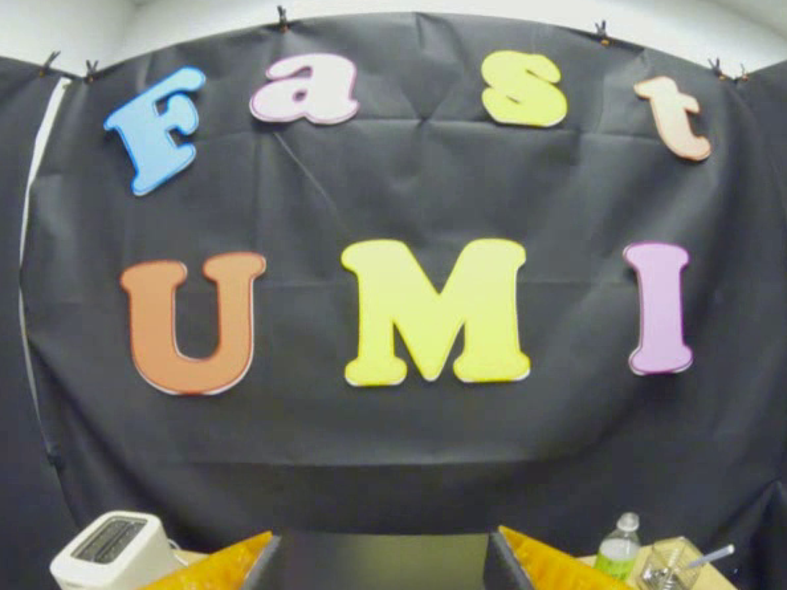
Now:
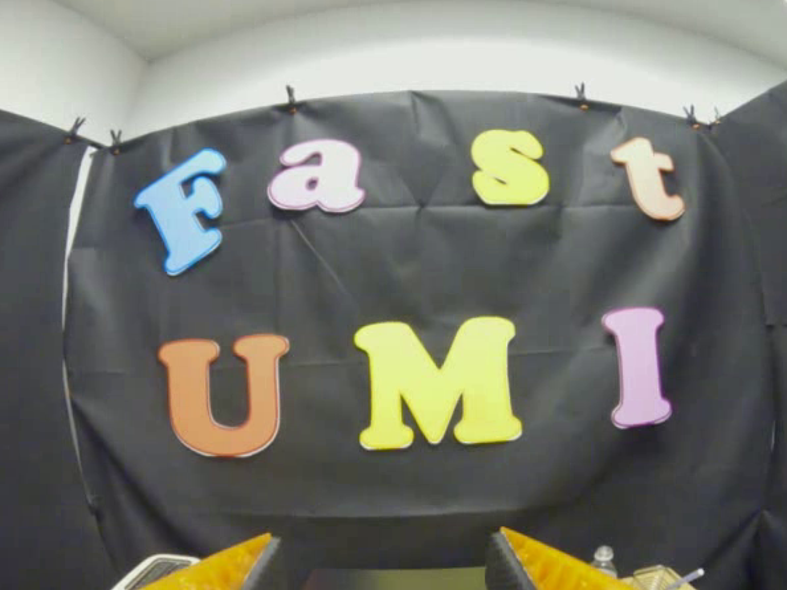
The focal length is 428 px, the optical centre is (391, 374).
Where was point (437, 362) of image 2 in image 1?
[437, 287]
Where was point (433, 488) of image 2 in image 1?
[428, 433]
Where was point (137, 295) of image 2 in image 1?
[101, 218]
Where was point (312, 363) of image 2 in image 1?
[291, 285]
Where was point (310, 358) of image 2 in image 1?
[290, 279]
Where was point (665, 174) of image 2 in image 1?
[691, 115]
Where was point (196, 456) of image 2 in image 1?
[160, 394]
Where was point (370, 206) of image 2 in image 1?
[364, 117]
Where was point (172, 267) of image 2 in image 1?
[140, 186]
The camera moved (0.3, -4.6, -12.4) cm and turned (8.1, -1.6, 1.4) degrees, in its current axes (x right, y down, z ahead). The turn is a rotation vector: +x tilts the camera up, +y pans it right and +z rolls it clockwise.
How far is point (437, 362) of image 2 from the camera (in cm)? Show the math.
In image 1: (437, 287)
Lens distortion: too large to triangulate
Depth ≈ 91.3 cm
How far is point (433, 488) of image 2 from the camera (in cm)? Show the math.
In image 1: (428, 433)
Lens distortion: too large to triangulate
Depth ≈ 88.4 cm
